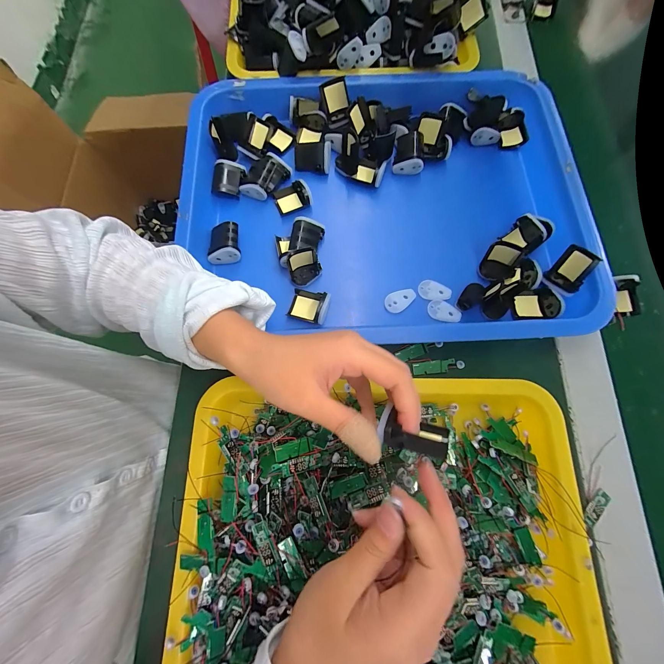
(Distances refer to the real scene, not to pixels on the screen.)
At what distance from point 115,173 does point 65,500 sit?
1.106 metres

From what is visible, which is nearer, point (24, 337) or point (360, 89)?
point (24, 337)

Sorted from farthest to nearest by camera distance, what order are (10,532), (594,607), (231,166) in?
(231,166) > (594,607) > (10,532)

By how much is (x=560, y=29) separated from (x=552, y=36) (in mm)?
27

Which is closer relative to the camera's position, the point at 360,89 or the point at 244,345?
the point at 244,345

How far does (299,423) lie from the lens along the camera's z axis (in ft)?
0.854

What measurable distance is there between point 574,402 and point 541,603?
17.7 centimetres

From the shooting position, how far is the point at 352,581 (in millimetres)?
145

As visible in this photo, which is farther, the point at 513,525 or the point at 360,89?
the point at 360,89

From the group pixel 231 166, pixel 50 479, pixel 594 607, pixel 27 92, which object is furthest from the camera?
pixel 27 92

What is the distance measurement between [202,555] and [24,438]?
0.485ft

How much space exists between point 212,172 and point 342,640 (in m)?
0.421

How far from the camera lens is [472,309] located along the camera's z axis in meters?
0.300

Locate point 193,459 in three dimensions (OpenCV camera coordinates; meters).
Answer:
(-0.120, 0.111, 0.244)

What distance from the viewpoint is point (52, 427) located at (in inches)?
7.36

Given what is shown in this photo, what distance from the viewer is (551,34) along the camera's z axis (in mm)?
1105

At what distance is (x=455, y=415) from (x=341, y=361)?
172 millimetres

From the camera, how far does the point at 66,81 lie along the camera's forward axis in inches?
56.34

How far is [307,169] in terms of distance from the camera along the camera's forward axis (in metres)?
0.346

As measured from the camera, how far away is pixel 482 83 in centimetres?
34.3

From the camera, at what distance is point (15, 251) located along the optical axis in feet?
0.615

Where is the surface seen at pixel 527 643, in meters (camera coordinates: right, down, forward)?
(0.149, 0.238, 0.215)

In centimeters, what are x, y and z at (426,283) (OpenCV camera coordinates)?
(10.4, -5.3, 31.1)
